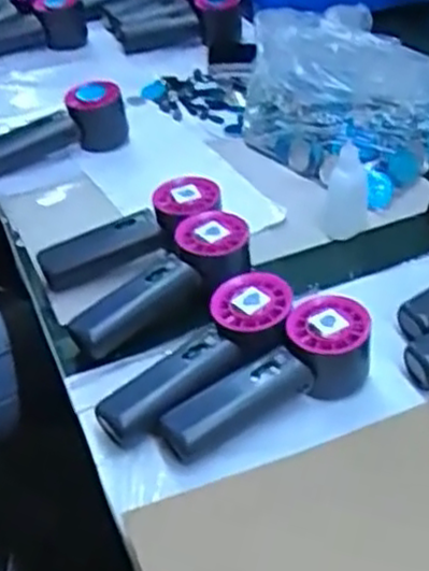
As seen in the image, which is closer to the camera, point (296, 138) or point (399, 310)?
point (399, 310)

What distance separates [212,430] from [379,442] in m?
0.110

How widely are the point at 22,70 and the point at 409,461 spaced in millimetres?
800

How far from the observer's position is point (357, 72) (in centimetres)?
79.2

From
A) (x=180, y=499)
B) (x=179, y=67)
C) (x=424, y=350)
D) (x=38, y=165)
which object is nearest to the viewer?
(x=180, y=499)

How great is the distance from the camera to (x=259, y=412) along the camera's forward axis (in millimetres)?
505

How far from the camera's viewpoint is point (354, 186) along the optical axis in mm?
679

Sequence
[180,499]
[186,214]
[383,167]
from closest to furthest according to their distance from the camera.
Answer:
1. [180,499]
2. [186,214]
3. [383,167]

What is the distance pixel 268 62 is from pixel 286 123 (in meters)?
0.087

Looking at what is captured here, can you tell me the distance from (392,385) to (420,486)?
9.3cm

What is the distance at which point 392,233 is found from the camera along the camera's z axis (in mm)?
685

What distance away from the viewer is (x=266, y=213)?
0.705 meters

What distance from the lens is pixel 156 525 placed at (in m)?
0.442

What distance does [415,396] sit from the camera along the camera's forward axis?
51.8 centimetres

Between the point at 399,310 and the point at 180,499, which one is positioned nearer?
the point at 180,499

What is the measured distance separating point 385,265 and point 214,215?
0.155m

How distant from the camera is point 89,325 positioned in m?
0.561

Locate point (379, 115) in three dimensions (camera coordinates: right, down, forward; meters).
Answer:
(0.170, -0.174, 0.790)

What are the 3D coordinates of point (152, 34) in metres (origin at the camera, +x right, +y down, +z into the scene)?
(-0.081, -0.337, 1.092)

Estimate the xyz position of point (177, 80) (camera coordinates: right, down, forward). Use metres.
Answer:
(-0.042, -0.250, 0.979)

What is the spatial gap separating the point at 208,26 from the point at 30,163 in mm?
372

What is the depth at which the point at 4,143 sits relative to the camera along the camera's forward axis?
79.2 centimetres

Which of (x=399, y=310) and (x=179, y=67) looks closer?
(x=399, y=310)
